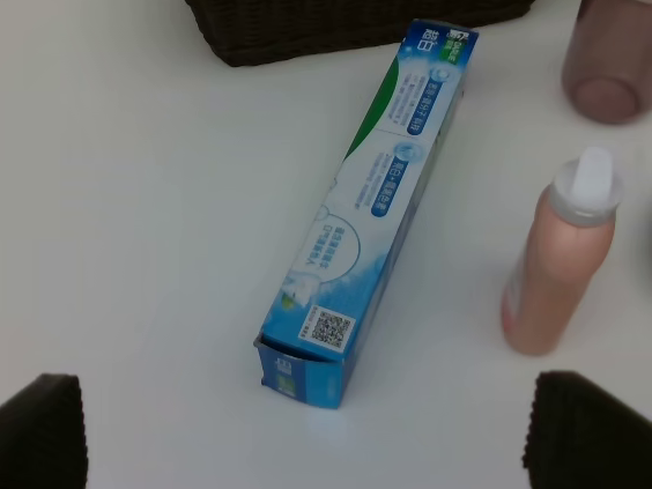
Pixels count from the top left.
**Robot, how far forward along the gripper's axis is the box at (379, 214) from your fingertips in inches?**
The remaining forward travel before the fingers are even with the box at (379, 214) is 8.7 inches.

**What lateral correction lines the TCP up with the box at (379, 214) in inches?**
The horizontal offset in the image from the tool tip to the box at (379, 214) is 1.7 inches right.

